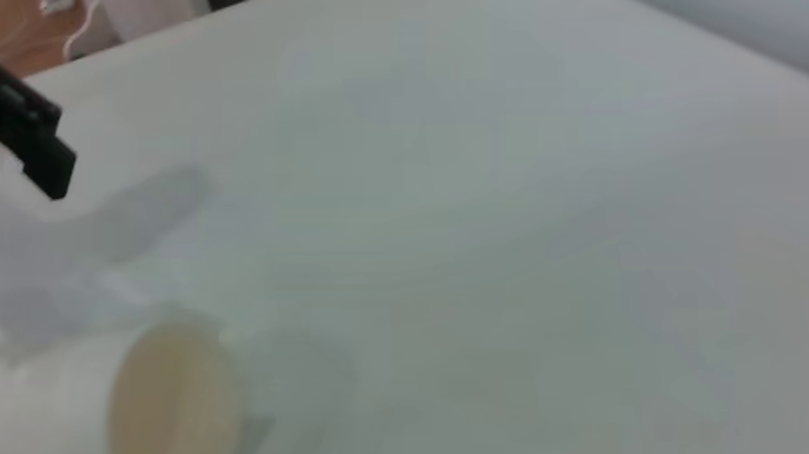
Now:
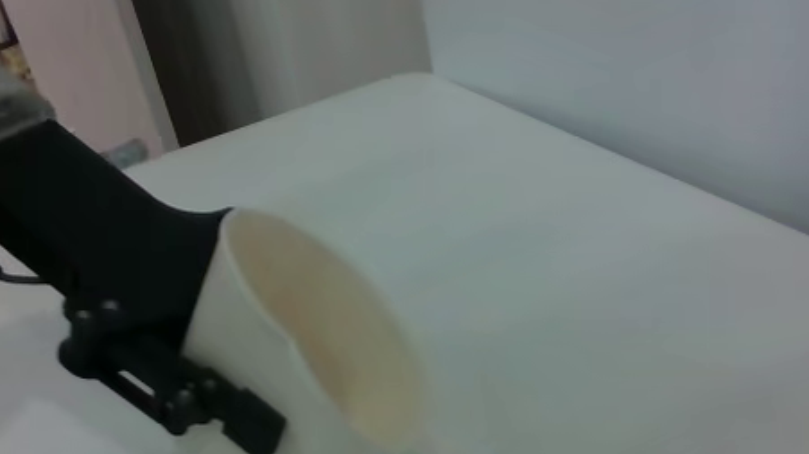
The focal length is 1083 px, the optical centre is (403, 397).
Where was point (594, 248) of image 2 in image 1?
[646, 119]
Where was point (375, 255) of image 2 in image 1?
[416, 126]
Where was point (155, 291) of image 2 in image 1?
moved
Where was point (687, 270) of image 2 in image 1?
[744, 142]
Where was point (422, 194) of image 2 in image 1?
[465, 62]
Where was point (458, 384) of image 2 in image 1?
[500, 260]
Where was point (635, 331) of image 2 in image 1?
[687, 205]
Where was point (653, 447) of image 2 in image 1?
[703, 326]
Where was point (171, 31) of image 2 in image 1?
out of view
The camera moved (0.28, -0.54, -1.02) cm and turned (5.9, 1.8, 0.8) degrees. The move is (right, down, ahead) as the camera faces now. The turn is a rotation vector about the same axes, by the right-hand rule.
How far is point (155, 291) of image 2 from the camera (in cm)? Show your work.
Match in image 1: it moved, so can't triangulate
Depth by eye ≈ 34.6 cm
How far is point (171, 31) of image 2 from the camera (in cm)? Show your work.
Match in image 1: out of view, so can't triangulate
Depth by eye ≈ 208.2 cm
